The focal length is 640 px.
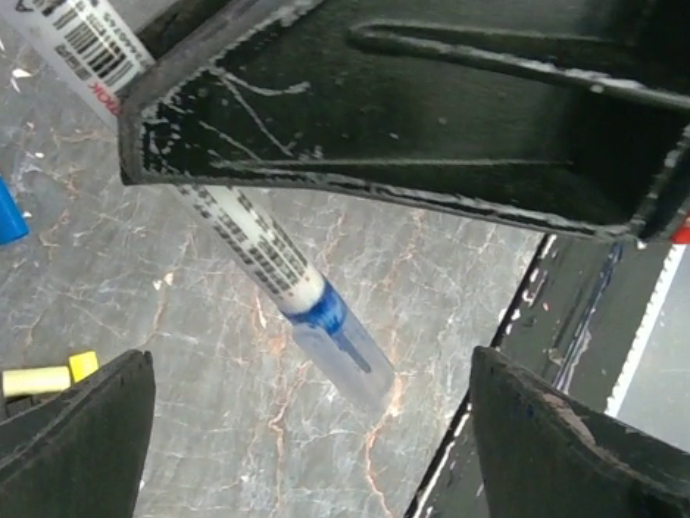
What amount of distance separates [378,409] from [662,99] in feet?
1.093

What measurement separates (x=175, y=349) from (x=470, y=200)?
0.274 metres

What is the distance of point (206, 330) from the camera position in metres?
0.353

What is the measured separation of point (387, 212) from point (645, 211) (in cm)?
31.7

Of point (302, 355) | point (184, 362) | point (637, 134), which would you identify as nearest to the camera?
point (637, 134)

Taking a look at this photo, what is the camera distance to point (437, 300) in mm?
428

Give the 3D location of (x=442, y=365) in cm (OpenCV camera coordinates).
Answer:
(6.4, 7.2, 42.6)

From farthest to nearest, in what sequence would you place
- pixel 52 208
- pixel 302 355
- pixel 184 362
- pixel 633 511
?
1. pixel 302 355
2. pixel 184 362
3. pixel 52 208
4. pixel 633 511

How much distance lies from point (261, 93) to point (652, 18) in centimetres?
5.8

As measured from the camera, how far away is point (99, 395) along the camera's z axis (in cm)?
10.9

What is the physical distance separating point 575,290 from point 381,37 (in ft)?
1.441

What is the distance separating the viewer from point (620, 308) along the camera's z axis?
50.6 centimetres

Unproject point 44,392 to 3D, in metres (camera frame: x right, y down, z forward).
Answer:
(-0.149, 0.066, 0.307)

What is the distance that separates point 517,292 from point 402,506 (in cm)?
17.1

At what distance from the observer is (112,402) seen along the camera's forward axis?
11.4 centimetres

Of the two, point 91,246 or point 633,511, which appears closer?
point 633,511

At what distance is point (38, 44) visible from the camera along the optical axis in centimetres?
7.7

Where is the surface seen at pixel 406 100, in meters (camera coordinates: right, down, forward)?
(0.009, -0.023, 0.093)

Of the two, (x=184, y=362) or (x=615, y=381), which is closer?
(x=184, y=362)

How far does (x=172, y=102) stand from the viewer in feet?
0.269

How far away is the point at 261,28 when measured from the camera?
0.260 ft

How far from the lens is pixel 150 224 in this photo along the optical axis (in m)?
0.343

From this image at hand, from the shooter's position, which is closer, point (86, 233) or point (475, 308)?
point (86, 233)
